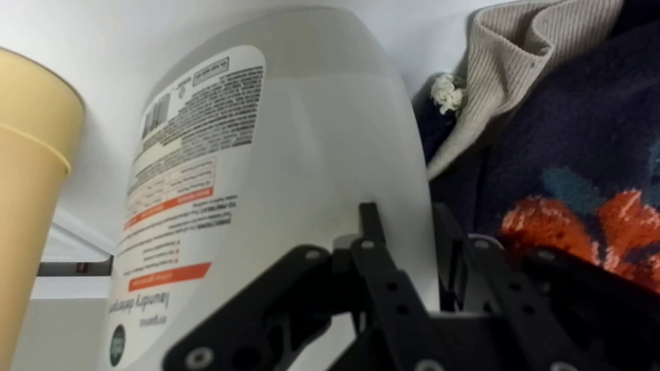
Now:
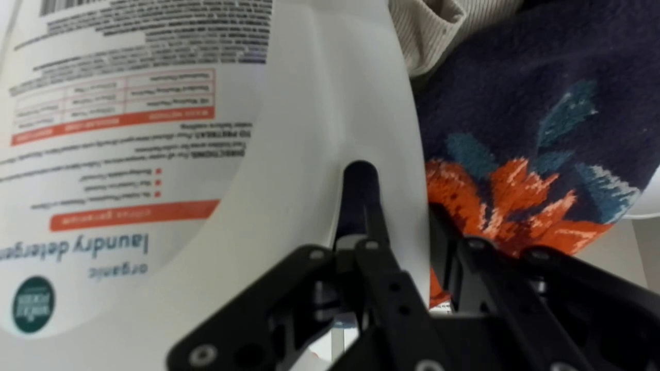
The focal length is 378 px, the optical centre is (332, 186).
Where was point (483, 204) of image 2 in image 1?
[595, 242]
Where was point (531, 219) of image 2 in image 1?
[651, 259]
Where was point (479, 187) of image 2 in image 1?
[587, 224]
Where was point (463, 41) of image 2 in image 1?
[550, 73]
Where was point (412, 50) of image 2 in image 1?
[495, 88]
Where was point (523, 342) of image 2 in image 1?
on the gripper
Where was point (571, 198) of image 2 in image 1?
out of view
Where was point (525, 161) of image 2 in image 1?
[637, 192]
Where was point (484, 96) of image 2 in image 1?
[579, 126]
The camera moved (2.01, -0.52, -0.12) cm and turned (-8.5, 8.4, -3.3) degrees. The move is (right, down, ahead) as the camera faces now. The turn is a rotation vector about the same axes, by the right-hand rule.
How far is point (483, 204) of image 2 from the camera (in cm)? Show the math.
Same point in image 1: (595, 242)
Lens distortion: small
Without the rotation = (595, 242) rotated by (8.5, -8.4, 3.3) degrees = (516, 195)
Shift in x = 516 - 483 = 33 px
Pixels from centre = 516 - 332 = 184 px
Depth = (focal length * move right - pixels from centre * move ahead) / shift = (378 * 2.01 - 184 * (-0.12)) / 33 = (759.78 - (-22.08)) / 33 = 781.86 / 33 = 23.7 cm
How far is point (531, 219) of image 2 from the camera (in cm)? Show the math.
Same point in image 1: (651, 259)
Lens distortion: small
Without the rotation = (651, 259) rotated by (8.5, -8.4, 3.3) degrees = (559, 212)
Shift in x = 559 - 531 = 28 px
Pixels from centre = 559 - 332 = 227 px
Depth = (focal length * move right - pixels from centre * move ahead) / shift = (378 * 2.01 - 227 * (-0.12)) / 28 = (759.78 - (-27.24)) / 28 = 787.02 / 28 = 28.1 cm
